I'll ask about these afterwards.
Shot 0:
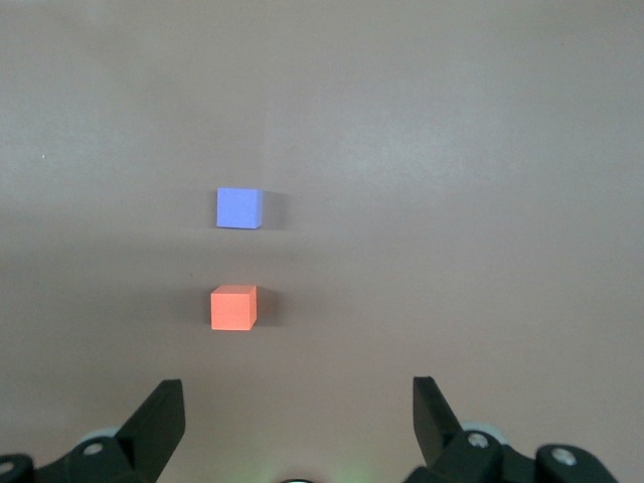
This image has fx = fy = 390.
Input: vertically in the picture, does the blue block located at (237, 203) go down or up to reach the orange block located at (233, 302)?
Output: Down
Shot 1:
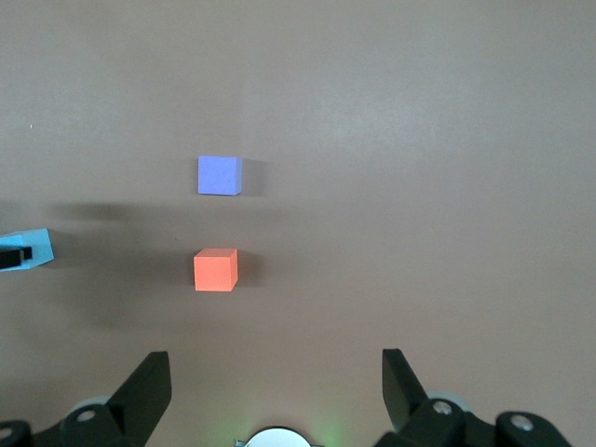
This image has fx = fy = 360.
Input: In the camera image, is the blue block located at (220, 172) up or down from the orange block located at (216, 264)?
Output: Up
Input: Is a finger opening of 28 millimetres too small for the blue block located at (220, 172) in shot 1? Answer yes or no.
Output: Yes
